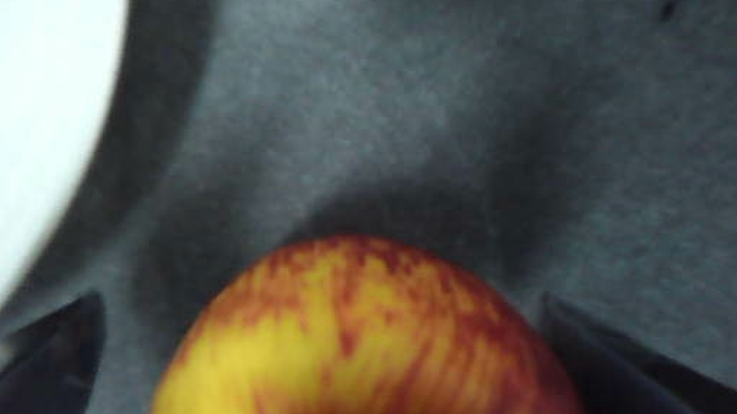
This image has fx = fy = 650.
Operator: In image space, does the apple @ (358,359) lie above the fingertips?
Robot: No.
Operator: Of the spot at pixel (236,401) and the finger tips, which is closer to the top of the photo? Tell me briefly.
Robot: The finger tips are nearer the top of the photo than the spot at pixel (236,401).
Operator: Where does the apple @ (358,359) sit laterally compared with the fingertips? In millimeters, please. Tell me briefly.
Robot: Approximately 4 millimetres right.
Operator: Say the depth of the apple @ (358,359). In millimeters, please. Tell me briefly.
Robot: Close to 80 millimetres.
